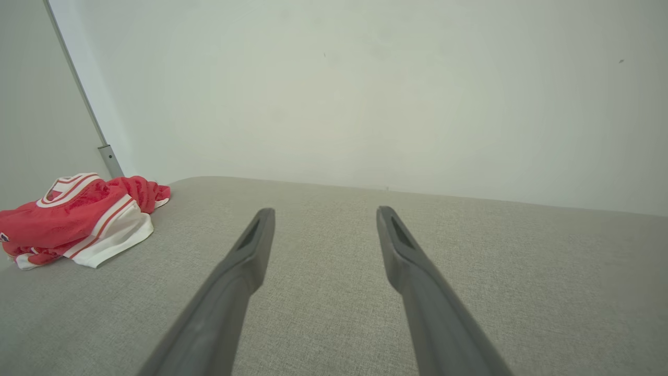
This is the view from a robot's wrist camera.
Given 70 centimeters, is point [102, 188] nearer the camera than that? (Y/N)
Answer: Y
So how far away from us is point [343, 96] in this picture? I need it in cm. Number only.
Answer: 60.8
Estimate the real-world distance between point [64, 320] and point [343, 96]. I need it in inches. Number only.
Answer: 23.3
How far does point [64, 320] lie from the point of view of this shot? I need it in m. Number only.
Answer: 0.249
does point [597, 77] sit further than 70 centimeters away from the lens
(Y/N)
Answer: N
